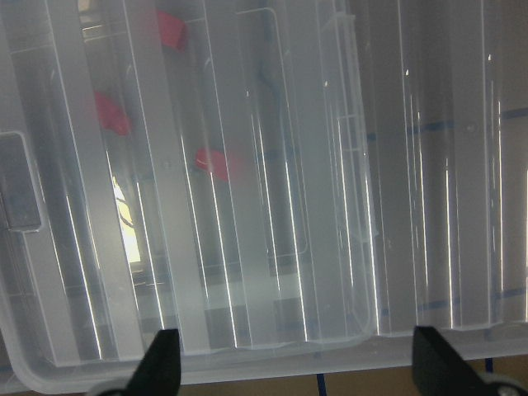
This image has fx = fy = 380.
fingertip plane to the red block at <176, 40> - 24.5 centimeters
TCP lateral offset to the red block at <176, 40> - Left by 10.3 centimeters
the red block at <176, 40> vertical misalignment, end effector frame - Up by 19.6 centimeters
